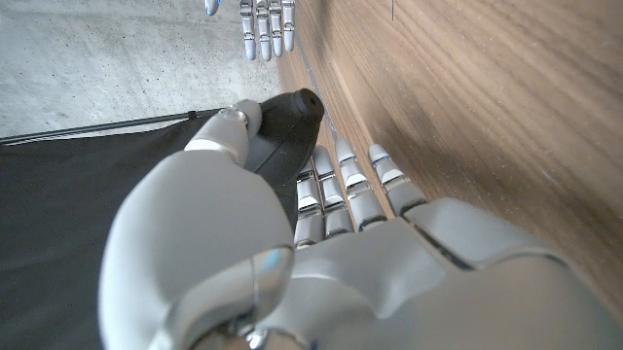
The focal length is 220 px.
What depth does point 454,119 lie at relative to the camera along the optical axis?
0.170 meters

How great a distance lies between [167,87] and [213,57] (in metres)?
0.207

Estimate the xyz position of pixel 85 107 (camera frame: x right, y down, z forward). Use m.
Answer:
(-0.812, -0.247, 0.794)

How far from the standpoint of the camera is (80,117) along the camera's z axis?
81.9 cm

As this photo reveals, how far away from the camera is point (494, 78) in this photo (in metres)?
0.140

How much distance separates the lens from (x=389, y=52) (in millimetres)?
231

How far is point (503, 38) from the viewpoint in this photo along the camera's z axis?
0.438 feet

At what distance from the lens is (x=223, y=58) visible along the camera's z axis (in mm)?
769

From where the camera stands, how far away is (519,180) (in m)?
0.133

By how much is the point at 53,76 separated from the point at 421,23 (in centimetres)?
107.0

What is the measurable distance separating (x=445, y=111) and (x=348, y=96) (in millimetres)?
173

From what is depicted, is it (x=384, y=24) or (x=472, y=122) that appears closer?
(x=472, y=122)

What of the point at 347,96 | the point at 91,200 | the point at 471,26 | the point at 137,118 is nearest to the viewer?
the point at 471,26

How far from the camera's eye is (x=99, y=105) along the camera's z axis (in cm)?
79.7

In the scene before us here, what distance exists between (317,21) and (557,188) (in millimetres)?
431

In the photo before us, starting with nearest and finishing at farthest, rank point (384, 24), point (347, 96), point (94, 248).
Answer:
point (384, 24)
point (347, 96)
point (94, 248)

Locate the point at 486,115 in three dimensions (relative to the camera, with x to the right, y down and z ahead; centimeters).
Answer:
(12.2, -4.1, 14.7)

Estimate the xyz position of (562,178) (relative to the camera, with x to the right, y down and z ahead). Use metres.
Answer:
(0.135, -0.001, 0.115)

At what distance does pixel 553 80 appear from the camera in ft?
0.375

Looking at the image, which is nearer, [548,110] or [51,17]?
[548,110]

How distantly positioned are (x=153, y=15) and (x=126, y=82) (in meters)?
0.253

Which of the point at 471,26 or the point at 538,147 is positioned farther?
the point at 471,26

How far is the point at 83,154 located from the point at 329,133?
0.747 meters
